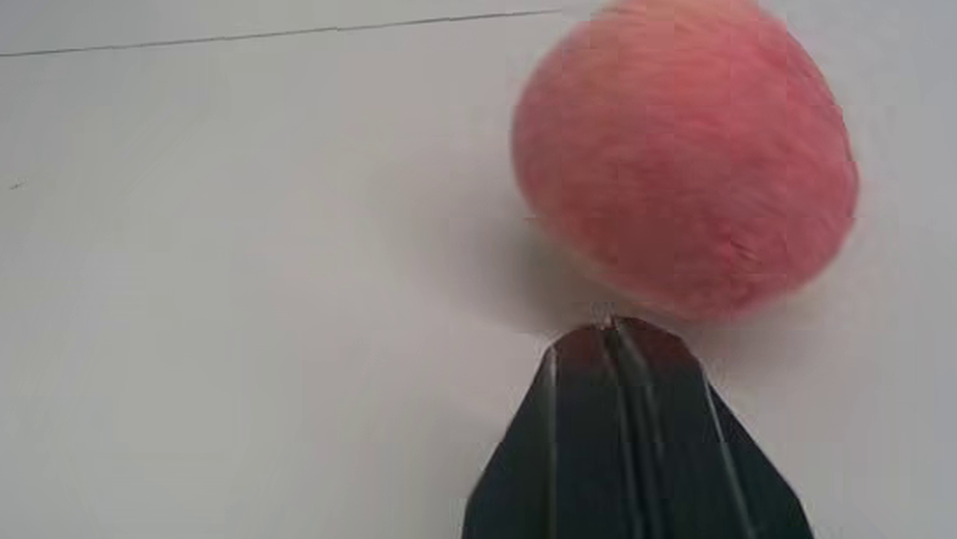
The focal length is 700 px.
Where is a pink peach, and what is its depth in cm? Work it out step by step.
Pixel: (685, 144)
Edges: (580, 26), (798, 288)
Size in pixels = √((798 − 580)² + (288 − 26)²) = 341 px
Actual size ≈ 6.1 cm
Depth = focal length × actual size / size in pixels = 700 × 6.1 / 341 = 12.5 cm
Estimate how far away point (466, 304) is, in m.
0.156
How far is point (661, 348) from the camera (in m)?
0.080
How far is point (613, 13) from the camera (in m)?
0.124
